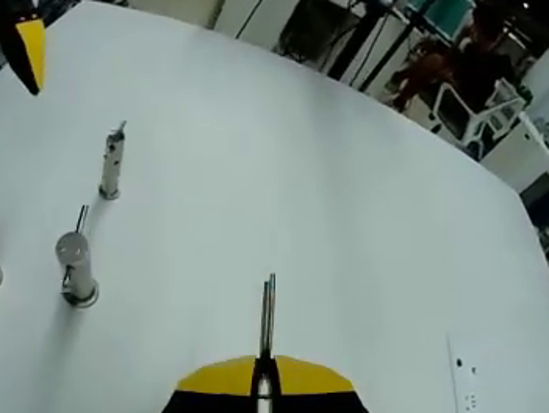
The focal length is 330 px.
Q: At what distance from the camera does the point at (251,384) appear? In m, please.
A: 0.09 meters
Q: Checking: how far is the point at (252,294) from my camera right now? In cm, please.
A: 26 centimeters
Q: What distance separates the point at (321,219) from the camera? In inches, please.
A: 13 inches
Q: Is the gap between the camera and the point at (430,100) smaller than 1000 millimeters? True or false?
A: False
